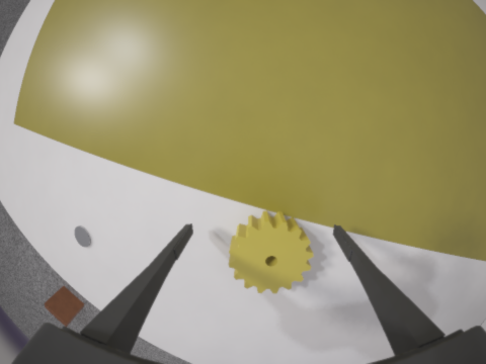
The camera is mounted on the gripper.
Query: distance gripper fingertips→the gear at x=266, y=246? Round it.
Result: 1 cm
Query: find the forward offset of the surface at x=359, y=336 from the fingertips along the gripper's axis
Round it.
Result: 1 cm
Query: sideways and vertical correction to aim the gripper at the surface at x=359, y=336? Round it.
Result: right by 10 cm, then down by 15 cm
